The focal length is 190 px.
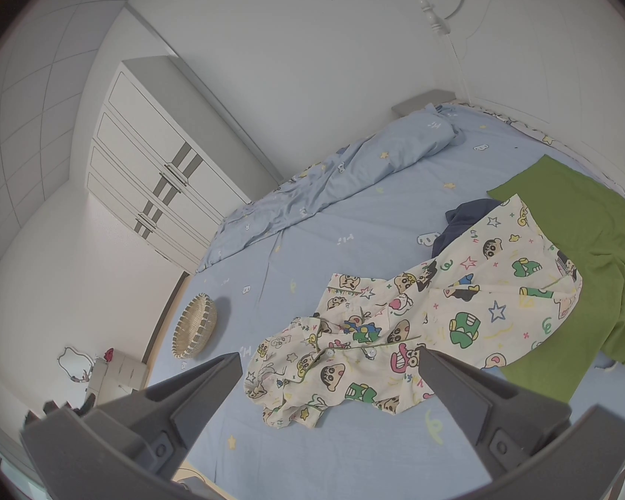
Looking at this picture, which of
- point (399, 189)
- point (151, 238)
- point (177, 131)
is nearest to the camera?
point (399, 189)

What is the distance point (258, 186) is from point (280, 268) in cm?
112.7

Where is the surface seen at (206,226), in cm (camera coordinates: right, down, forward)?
(-98.3, -21.8, 166.2)

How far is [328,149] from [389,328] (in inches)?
63.71

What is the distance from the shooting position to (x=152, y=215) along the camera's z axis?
5.234 feet

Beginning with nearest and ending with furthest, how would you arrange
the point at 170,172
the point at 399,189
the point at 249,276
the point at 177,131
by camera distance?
the point at 399,189
the point at 249,276
the point at 177,131
the point at 170,172

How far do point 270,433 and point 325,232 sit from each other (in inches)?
21.98

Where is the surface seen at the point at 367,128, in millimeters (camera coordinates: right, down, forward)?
(432, -991, 1383)

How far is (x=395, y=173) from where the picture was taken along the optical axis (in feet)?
2.019

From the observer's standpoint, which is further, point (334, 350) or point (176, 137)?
point (176, 137)

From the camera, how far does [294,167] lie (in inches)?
67.75

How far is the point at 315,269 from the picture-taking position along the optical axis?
0.535 metres

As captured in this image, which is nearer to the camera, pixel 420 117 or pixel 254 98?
pixel 420 117

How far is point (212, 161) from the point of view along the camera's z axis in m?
1.208

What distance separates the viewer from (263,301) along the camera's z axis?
0.582 meters

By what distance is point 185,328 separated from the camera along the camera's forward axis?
28.62 inches

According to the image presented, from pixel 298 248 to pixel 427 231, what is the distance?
1.340 ft

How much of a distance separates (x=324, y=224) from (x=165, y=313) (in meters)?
3.664

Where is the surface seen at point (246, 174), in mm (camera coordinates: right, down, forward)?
(-533, -605, 1464)

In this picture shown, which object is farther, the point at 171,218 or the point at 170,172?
the point at 171,218

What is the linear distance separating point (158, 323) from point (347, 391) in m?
3.768

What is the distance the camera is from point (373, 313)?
33.8 centimetres

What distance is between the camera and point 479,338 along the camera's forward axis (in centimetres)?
18.2
